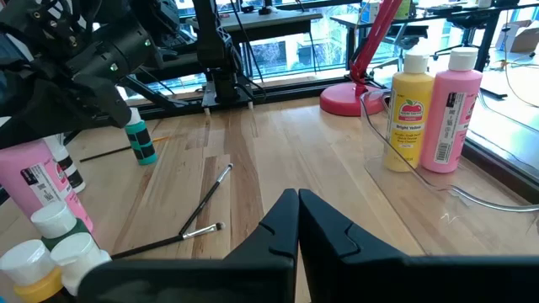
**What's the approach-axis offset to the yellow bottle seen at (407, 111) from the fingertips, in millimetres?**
Roughly 252 millimetres ahead of the tips.

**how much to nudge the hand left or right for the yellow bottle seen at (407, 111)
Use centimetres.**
Close to 16.0 centimetres right.

